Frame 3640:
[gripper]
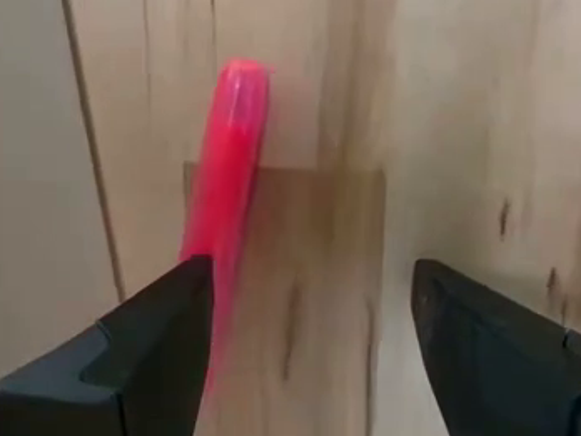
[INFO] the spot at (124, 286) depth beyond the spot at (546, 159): 31 mm
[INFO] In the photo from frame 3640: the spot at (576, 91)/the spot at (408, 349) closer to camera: the spot at (576, 91)
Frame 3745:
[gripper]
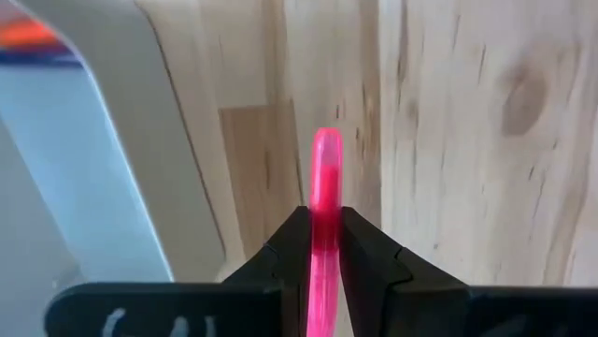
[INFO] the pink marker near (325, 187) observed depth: 99 mm
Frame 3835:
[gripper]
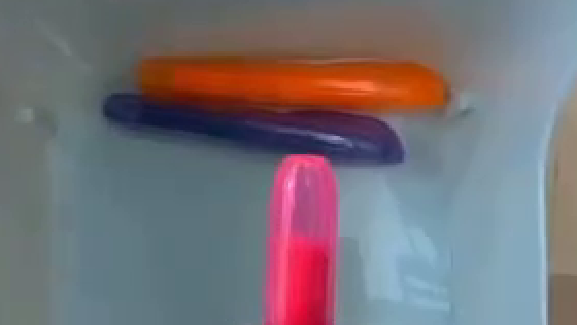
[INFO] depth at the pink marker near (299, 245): 98 mm
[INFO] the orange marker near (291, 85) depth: 203 mm
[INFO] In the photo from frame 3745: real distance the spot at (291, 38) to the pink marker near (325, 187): 88 mm
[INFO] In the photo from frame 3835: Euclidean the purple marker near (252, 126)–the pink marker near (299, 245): 107 mm
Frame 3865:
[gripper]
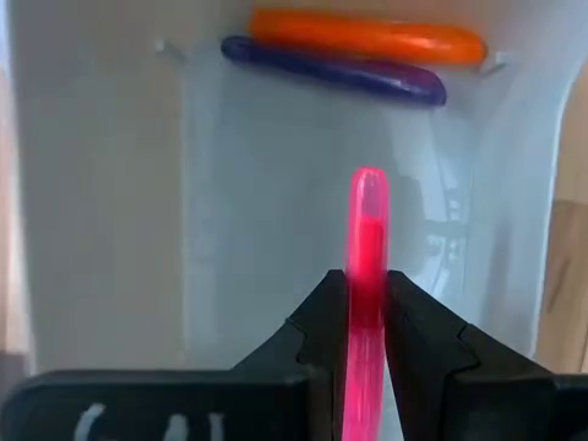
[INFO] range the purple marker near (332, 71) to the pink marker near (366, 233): 81 mm
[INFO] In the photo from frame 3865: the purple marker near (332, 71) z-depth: 153 mm
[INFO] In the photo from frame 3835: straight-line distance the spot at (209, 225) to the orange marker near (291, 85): 49 mm
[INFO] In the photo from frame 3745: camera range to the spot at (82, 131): 186 mm
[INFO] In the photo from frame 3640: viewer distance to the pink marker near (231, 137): 109 mm
